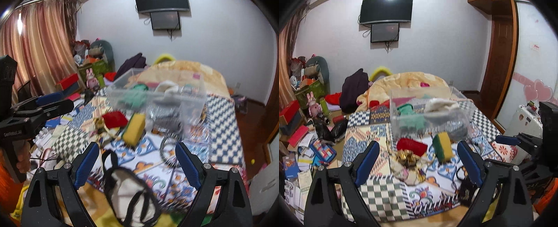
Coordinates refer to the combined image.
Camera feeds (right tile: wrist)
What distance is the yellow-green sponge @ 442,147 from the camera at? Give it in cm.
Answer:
23.0
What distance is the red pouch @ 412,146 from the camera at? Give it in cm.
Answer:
23.5
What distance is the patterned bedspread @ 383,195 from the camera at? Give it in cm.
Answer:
15.8
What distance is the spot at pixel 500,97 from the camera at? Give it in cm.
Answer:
115.5
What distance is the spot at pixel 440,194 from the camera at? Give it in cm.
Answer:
16.9
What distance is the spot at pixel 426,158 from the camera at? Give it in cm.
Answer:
22.8
